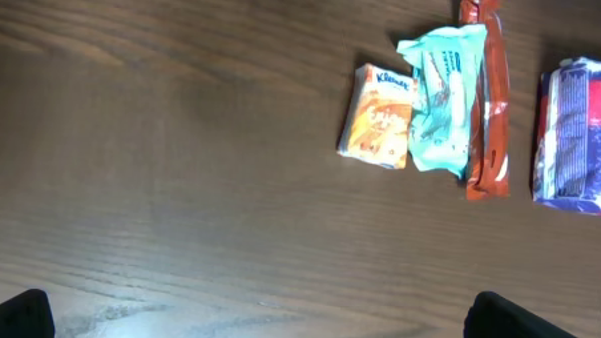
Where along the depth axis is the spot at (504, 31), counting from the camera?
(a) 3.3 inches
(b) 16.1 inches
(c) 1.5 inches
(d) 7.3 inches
(b) 16.1 inches
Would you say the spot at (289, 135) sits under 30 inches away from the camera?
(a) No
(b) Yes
(b) Yes
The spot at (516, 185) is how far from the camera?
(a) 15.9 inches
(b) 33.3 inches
(a) 15.9 inches
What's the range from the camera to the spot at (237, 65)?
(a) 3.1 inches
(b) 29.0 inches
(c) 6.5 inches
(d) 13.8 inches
(d) 13.8 inches
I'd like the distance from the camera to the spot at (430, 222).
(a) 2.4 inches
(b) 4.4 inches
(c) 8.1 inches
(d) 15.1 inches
(d) 15.1 inches
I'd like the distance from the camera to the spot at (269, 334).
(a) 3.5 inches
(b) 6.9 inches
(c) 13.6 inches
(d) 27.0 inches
(c) 13.6 inches
